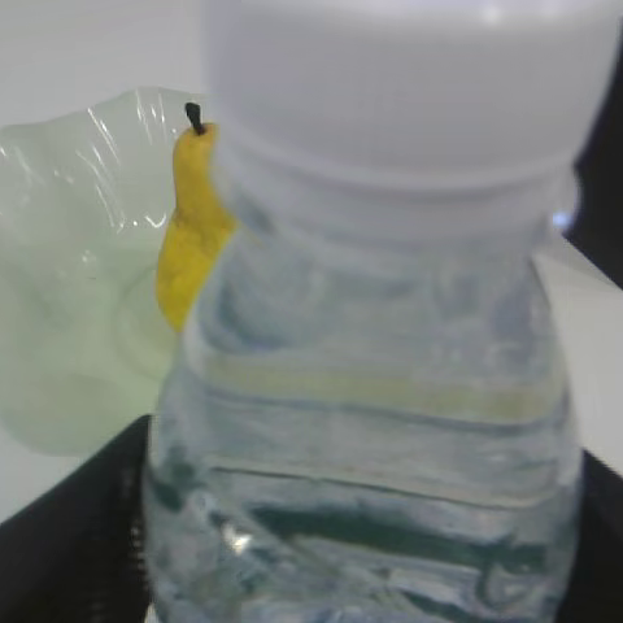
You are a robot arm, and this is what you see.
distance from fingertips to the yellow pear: 12.3cm
